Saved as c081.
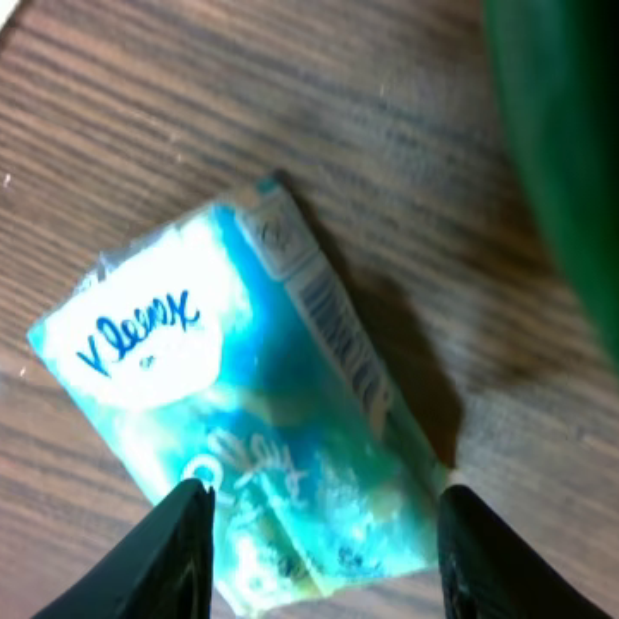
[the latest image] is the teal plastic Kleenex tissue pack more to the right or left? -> left
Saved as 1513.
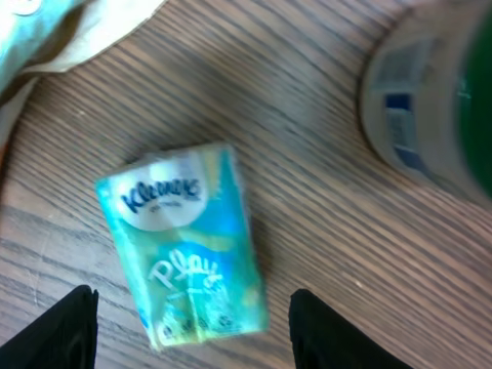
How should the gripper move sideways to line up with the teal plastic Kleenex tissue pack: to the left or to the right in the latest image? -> left
